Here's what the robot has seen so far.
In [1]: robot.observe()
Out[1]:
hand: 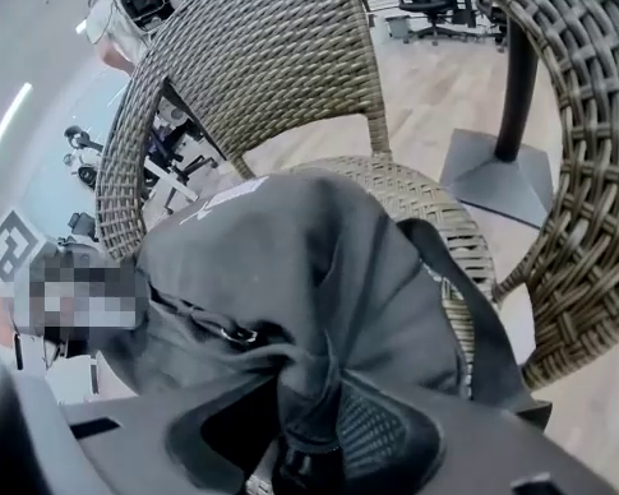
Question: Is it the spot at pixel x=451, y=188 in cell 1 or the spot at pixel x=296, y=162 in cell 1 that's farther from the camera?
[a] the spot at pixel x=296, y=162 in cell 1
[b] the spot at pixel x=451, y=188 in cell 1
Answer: [a]

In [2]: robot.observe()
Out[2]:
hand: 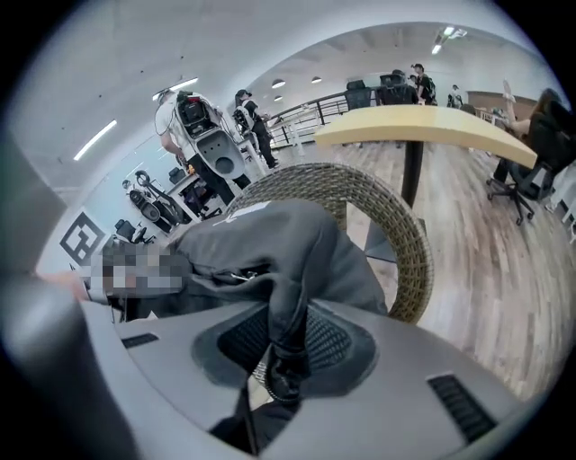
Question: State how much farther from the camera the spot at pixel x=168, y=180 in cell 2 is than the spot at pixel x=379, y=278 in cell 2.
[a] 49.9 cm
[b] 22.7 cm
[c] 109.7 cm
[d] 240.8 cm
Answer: [d]

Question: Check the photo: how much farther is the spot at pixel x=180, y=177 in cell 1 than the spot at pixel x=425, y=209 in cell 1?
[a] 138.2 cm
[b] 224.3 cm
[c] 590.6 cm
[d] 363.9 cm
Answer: [a]

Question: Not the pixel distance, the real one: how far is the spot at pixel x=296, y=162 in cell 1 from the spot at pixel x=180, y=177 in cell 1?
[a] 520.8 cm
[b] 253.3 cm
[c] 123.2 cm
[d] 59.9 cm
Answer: [c]

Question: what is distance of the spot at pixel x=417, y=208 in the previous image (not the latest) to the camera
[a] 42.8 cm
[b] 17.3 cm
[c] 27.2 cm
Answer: [b]

